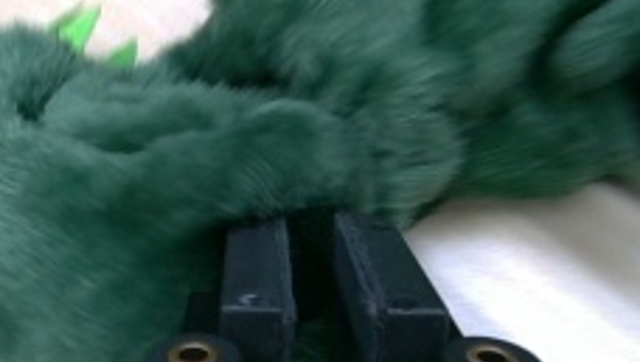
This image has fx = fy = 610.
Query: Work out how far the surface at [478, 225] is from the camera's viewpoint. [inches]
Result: 5.6 in.
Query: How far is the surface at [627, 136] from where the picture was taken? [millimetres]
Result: 124 mm.
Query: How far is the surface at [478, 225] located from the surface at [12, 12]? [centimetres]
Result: 14.5 cm.
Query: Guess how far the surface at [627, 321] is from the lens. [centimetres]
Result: 13.3 cm.
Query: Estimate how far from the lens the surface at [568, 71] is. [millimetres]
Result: 120 mm.
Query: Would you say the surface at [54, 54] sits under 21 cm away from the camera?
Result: Yes.
